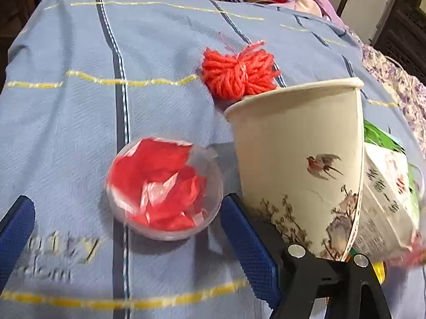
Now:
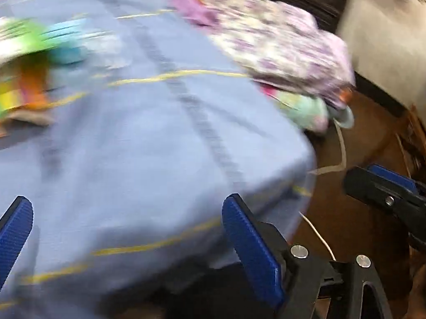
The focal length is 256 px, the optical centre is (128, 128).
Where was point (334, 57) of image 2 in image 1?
out of view
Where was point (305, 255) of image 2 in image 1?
on the gripper
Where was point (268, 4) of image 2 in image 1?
[403, 74]
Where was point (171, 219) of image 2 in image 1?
out of view
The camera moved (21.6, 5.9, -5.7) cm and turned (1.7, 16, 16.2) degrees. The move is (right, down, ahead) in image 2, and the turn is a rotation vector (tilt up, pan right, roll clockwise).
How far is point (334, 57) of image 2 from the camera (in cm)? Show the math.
Same point in image 1: out of view, so can't triangulate
Depth ≈ 48.9 cm
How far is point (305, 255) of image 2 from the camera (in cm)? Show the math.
Same point in image 1: it moves with the camera, so can't triangulate
Depth ≈ 6.1 cm
